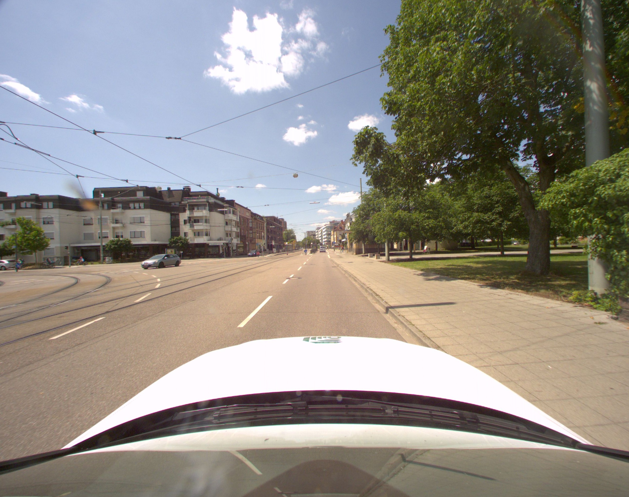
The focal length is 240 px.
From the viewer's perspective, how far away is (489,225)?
19892 mm

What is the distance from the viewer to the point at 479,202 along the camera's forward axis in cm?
2095

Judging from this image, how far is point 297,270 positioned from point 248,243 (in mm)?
62371

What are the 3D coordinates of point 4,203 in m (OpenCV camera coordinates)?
(-56.85, -7.79, 42.54)

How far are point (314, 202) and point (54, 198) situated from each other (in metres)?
47.1

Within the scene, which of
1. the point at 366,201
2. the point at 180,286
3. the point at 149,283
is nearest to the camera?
the point at 180,286

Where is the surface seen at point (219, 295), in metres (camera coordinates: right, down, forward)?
(-3.41, 1.65, 8.12)

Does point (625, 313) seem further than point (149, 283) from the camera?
No

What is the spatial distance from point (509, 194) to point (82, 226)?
6734 cm

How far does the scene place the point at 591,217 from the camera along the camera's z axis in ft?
11.7

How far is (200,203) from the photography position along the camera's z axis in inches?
2027

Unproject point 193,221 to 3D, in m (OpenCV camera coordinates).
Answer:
(-27.58, -5.47, 51.67)

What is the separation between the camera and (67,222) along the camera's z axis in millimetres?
43769

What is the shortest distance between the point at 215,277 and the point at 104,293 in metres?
5.02

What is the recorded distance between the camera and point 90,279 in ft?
51.6

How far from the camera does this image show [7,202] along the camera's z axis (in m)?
42.5

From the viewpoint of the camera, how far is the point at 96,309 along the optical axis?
6.96 metres

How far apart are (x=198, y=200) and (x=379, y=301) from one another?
53.2 m

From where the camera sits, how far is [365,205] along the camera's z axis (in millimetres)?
32555

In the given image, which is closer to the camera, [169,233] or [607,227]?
[607,227]

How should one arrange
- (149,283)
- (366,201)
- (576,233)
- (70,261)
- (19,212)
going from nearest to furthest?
(576,233)
(149,283)
(366,201)
(70,261)
(19,212)

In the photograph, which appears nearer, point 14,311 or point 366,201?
point 14,311

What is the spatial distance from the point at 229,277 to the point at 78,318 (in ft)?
26.1
